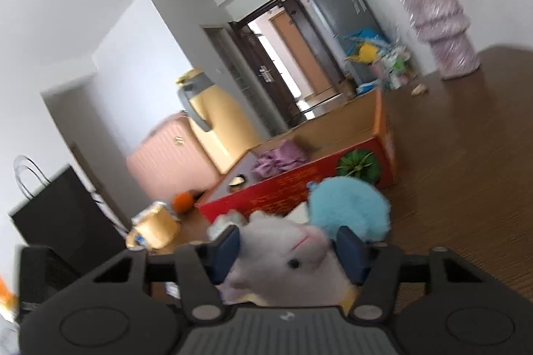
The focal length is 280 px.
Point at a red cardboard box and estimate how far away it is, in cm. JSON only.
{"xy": [281, 192], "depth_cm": 38.3}
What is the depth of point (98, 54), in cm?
292.0
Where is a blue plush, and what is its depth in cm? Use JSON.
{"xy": [347, 207], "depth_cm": 25.9}
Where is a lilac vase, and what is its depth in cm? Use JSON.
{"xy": [443, 30], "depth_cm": 45.8}
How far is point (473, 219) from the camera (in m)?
0.206
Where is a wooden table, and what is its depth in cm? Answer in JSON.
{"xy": [473, 196], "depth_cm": 22.8}
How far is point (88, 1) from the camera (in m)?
1.875
